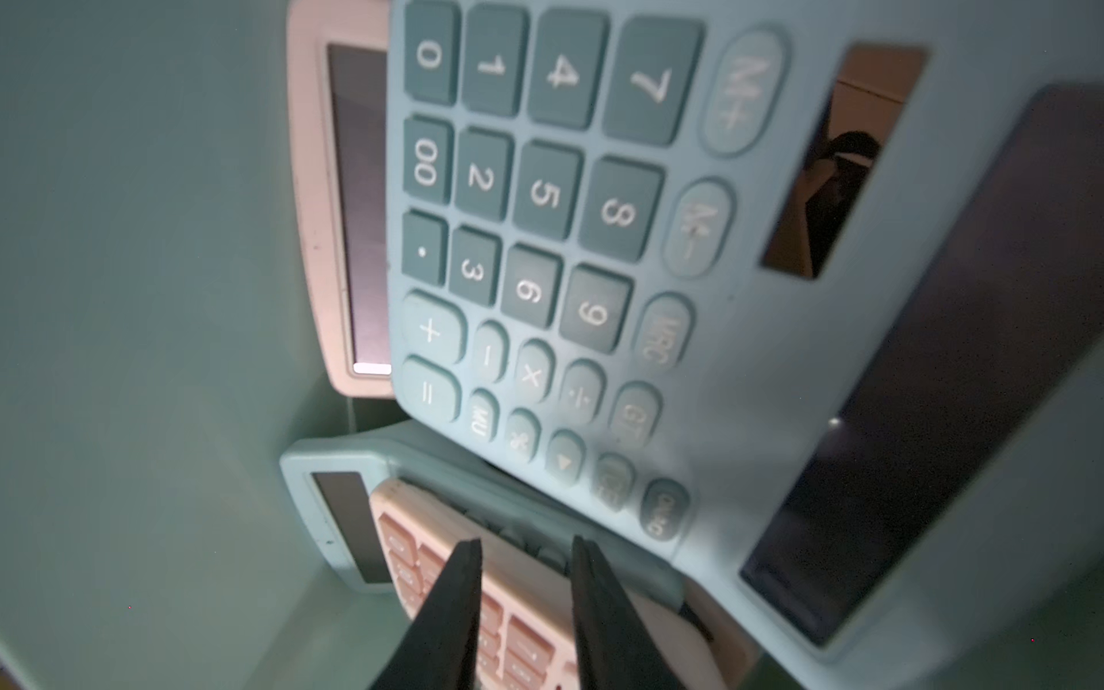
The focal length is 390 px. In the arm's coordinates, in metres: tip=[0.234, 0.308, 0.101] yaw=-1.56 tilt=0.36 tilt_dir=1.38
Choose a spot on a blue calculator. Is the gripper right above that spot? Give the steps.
Blue calculator: pixel (567, 240)
Spot straight below the gripper: (555, 502)
Offset right in the image ≈ 0.001 m
Offset up in the image ≈ 0.069 m
Image right, in the arm's axes = (cos(yaw), sin(yaw)) = (cos(-1.56), sin(-1.56)) = (0.011, -1.000)
Image up, in the arm's axes = (-sin(yaw), cos(yaw)) = (1.000, 0.011)
Move = offset right × image right + offset up × image up = 0.001 × (0.011, -1.000) + 0.069 × (1.000, 0.011) = (0.069, 0.000) m
Goal = tip + move = (0.234, 0.308) + (0.069, 0.000) = (0.303, 0.308) m
Length of the move = √(0.069² + 0.000²) = 0.069 m
Lined up (within 0.02 m)? 0.069 ≥ 0.02, so no
